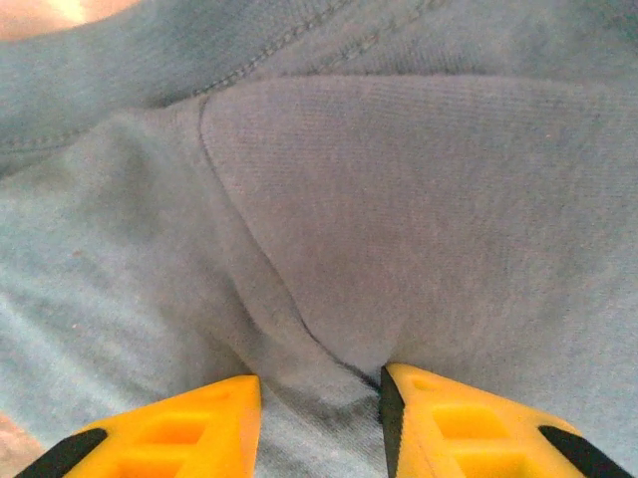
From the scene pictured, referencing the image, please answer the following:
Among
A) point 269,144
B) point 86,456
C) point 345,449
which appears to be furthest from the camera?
point 345,449

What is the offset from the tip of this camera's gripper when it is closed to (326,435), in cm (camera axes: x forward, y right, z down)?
(0.7, 0.2, 1.6)

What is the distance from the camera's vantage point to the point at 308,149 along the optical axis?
81 mm

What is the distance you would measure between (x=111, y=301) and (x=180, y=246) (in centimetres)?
2.4

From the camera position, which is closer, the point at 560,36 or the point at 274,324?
the point at 560,36

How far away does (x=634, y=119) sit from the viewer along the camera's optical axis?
0.074m

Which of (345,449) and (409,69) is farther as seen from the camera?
(345,449)

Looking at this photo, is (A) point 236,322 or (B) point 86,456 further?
(A) point 236,322

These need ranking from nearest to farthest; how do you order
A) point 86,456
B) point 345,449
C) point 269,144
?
point 86,456
point 269,144
point 345,449

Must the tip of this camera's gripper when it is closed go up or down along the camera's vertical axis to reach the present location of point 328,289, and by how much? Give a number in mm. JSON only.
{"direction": "up", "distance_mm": 23}

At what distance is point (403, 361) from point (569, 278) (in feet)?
0.137

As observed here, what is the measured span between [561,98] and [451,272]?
4.0 cm

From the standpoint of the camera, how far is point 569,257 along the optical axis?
0.085 metres

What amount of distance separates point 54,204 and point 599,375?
0.131 meters

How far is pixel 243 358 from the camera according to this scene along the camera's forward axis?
0.324 ft

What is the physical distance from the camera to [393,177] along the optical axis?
82 millimetres

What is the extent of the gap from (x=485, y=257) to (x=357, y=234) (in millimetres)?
29

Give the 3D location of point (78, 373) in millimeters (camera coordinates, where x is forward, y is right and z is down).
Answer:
(103, -63, 36)

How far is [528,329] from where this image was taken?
0.294 feet

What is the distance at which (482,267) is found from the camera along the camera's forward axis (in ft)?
0.285

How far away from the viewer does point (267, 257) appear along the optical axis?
9.1 centimetres

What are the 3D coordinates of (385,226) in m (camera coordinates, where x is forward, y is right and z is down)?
(0.086, 0.016, -0.003)

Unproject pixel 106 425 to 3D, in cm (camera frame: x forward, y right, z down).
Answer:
(6.8, -3.6, 3.2)

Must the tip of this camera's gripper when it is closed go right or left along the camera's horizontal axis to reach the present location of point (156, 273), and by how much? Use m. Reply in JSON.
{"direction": "left", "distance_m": 0.039}

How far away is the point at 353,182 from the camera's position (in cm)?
8.3

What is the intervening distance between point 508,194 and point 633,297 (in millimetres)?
36

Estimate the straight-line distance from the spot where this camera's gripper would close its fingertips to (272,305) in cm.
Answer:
2.2
